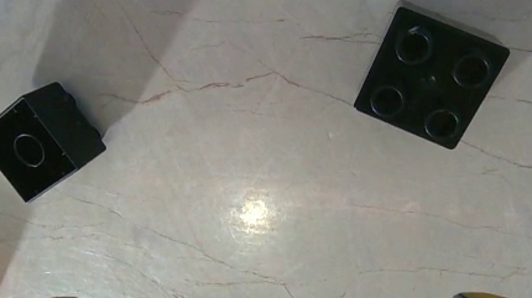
Is the pixel column number of the one-stud black brick near (40, 140) higher than that of the image's centre column?
Answer:
No
Is the claim 'the one-stud black brick near (40, 140) is not on the left side of the photo' correct?
Answer:
No
